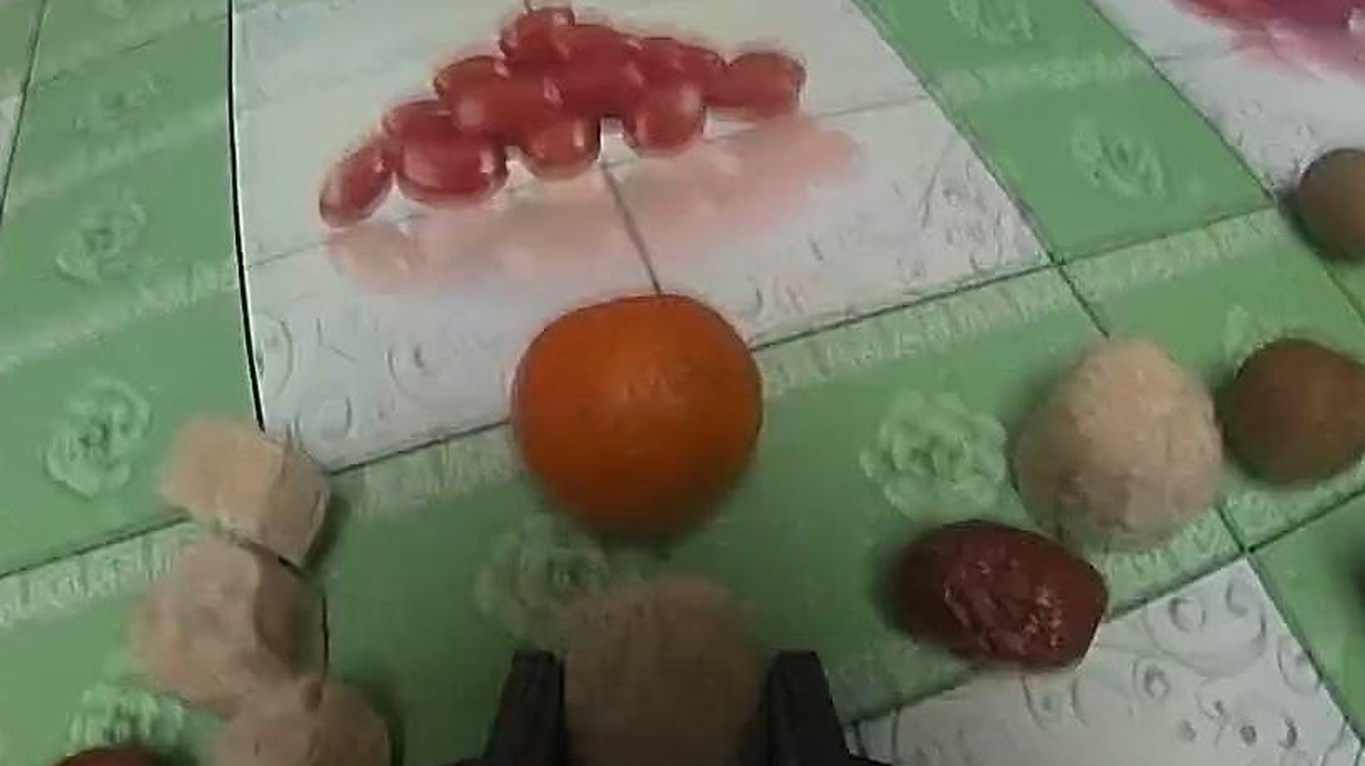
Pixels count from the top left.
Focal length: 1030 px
The range from the camera to the dark wrinkled fruit @ 1004,596 is 12cm.
Measured point to point, the dark wrinkled fruit @ 1004,596 and the orange @ 636,400 are 5cm apart.
A gripper closing on the orange @ 636,400 needs an opening of about 3cm.
